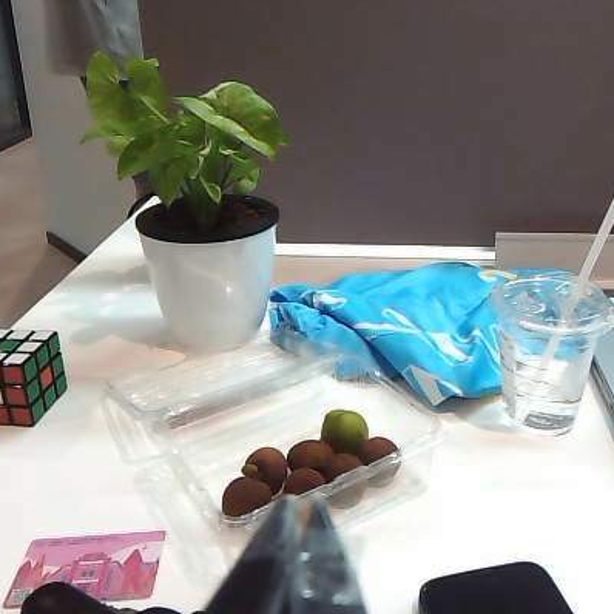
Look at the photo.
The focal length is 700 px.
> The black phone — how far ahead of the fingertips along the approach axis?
19.9 centimetres more.
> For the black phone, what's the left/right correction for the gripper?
That's 9.3 centimetres right.
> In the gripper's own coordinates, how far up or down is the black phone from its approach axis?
Go 29.5 centimetres down.
